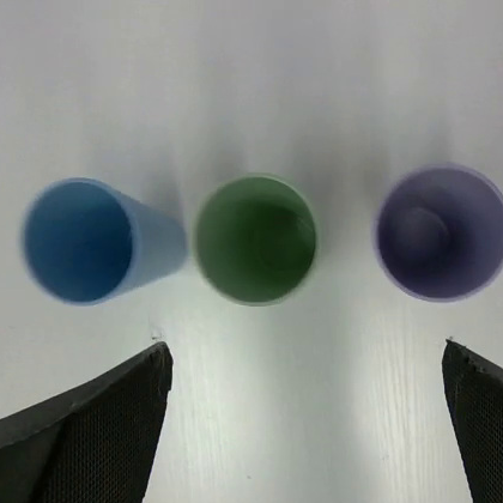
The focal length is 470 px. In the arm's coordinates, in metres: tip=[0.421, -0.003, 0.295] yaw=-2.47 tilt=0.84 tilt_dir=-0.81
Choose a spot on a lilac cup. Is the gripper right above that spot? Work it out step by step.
Lilac cup: pixel (444, 222)
Where the gripper would land: (337, 300)
Offset right in the image: about 0.095 m
Offset up in the image: about 0.069 m
Image right, in the arm's axes = (cos(yaw), sin(yaw)) = (cos(-2.47), sin(-2.47)) = (-0.783, -0.622)
Image up, in the arm's axes = (-sin(yaw), cos(yaw)) = (0.622, -0.783)
Move = offset right * image right + offset up * image up = 0.095 * (-0.783, -0.622) + 0.069 * (0.622, -0.783) = (-0.031, -0.113) m
Target = tip + move = (0.421, -0.003) + (-0.031, -0.113) = (0.390, -0.116) m
Length of the move = sqrt((-0.031)^2 + (-0.113)^2) = 0.117 m
Lined up (within 0.02 m)? 0.117 >= 0.02, so no
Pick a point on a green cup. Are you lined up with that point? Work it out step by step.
Green cup: pixel (255, 228)
Where the gripper would land: (337, 300)
Offset right in the image: about -0.072 m
Offset up in the image: about 0.066 m
Image right, in the arm's axes = (cos(yaw), sin(yaw)) = (cos(-2.47), sin(-2.47)) = (-0.783, -0.622)
Image up, in the arm's axes = (-sin(yaw), cos(yaw)) = (0.622, -0.783)
Move = offset right * image right + offset up * image up = -0.072 * (-0.783, -0.622) + 0.066 * (0.622, -0.783) = (0.097, -0.007) m
Target = tip + move = (0.421, -0.003) + (0.097, -0.007) = (0.518, -0.010) m
Length of the move = sqrt(0.097^2 + (-0.007)^2) = 0.097 m
Lined up (within 0.02 m)? 0.097 >= 0.02, so no
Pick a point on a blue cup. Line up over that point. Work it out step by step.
Blue cup: pixel (95, 244)
Where the gripper would land: (337, 300)
Offset right in the image: about -0.201 m
Offset up in the image: about 0.051 m
Image right, in the arm's axes = (cos(yaw), sin(yaw)) = (cos(-2.47), sin(-2.47)) = (-0.783, -0.622)
Image up, in the arm's axes = (-sin(yaw), cos(yaw)) = (0.622, -0.783)
Move = offset right * image right + offset up * image up = -0.201 * (-0.783, -0.622) + 0.051 * (0.622, -0.783) = (0.189, 0.085) m
Target = tip + move = (0.421, -0.003) + (0.189, 0.085) = (0.610, 0.082) m
Length of the move = sqrt(0.189^2 + 0.085^2) = 0.207 m
Lined up already (within 0.02 m)? 0.207 >= 0.02, so no
